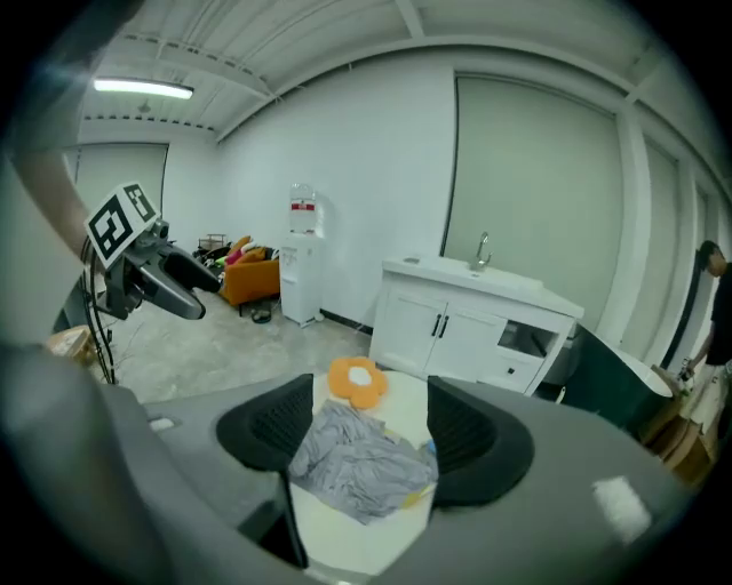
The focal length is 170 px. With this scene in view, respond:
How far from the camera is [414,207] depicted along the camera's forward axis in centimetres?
115.3

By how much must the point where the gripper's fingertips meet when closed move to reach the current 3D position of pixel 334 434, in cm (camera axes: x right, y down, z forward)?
(-10.8, 44.5, 40.1)

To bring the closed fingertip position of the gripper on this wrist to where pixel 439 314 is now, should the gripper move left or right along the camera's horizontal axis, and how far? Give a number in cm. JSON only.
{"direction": "right", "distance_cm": 35.3}

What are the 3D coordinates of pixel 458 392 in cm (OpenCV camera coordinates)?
(4.0, 4.3, 6.5)

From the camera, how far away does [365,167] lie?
1207 mm

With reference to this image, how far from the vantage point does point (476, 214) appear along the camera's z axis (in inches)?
41.75

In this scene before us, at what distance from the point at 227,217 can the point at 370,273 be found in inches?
110.97

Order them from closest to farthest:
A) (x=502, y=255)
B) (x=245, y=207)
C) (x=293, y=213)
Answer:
(x=502, y=255) < (x=293, y=213) < (x=245, y=207)

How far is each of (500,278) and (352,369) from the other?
972 mm

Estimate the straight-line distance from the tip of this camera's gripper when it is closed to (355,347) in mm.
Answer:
1347

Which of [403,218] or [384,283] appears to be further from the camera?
[403,218]

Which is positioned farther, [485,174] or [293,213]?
[293,213]

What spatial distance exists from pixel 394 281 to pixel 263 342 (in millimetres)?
1176

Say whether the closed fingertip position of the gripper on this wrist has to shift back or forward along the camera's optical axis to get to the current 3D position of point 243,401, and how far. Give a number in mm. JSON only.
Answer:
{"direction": "back", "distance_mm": 58}

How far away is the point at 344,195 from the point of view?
1349 millimetres

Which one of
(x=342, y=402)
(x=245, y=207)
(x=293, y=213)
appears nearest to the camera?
(x=342, y=402)

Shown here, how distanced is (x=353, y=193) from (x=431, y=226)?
69.1cm

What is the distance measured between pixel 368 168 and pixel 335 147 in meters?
0.419

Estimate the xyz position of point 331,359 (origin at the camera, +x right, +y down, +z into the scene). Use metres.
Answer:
(-0.268, 0.485, 1.230)

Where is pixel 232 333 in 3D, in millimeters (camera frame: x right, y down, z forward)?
(-1195, 344, 1294)

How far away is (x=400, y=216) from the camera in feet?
3.978

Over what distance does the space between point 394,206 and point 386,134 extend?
610 millimetres

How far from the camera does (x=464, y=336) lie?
75.6 centimetres

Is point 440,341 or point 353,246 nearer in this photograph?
point 440,341

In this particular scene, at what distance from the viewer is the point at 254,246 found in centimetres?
186.6

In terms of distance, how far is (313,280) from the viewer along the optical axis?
1587 mm

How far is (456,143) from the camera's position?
0.957 meters
